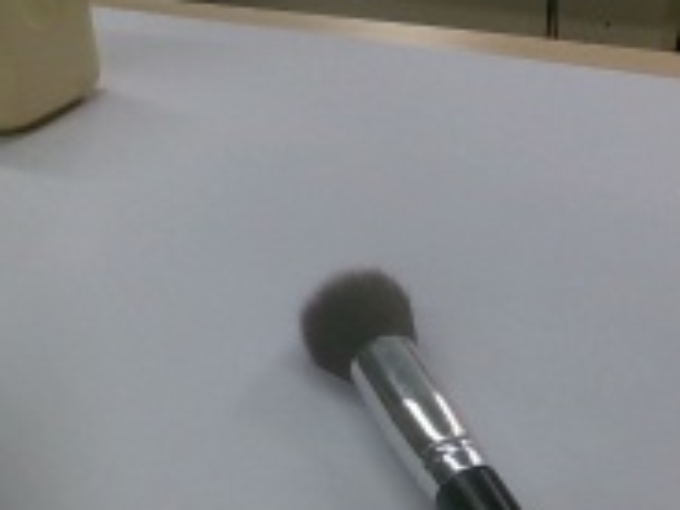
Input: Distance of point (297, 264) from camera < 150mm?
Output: no
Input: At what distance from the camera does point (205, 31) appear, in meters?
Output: about 0.535m
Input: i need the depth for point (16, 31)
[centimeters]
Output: about 38.6cm
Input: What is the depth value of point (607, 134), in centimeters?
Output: about 37.4cm
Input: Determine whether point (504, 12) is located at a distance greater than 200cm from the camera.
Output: no
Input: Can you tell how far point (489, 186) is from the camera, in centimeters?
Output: about 33.7cm
